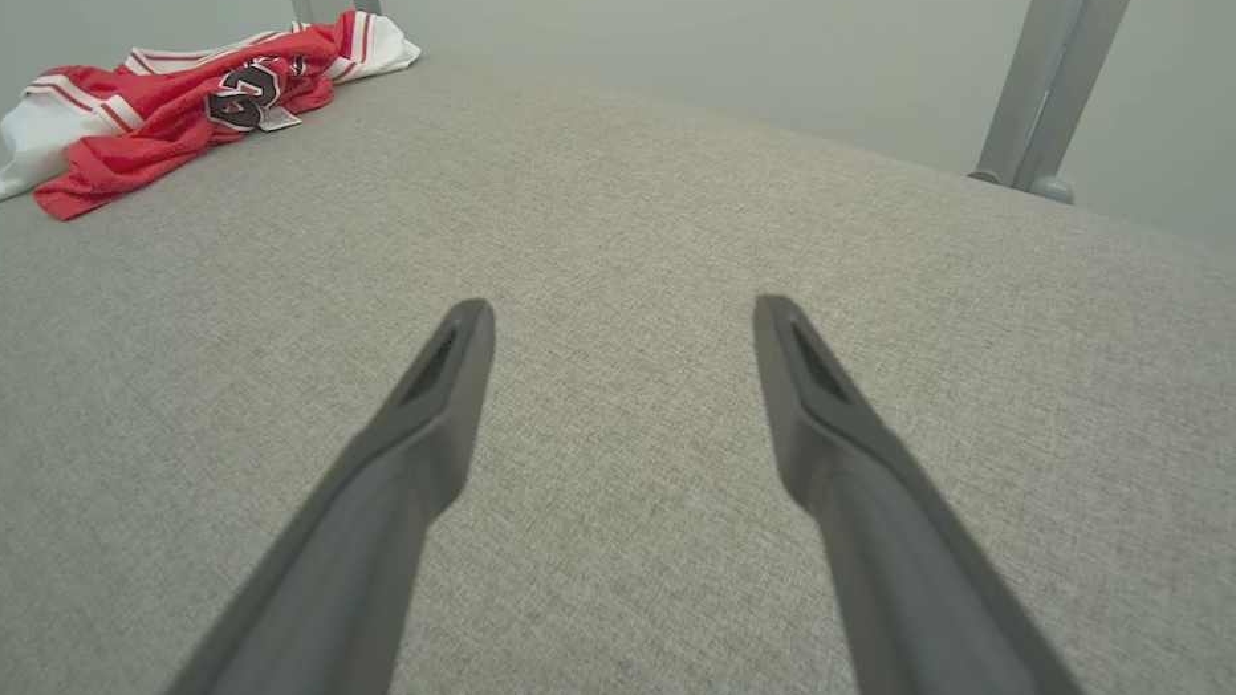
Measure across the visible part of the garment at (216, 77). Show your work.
Actual size ≈ 27.4 cm
Edge pixels: (2, 168), (370, 13)
Apparent size = √((370 - 2)² + (168 - 13)²) = 399 px
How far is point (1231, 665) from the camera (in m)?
0.147
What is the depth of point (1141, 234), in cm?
29.5
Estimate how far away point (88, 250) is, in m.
0.339
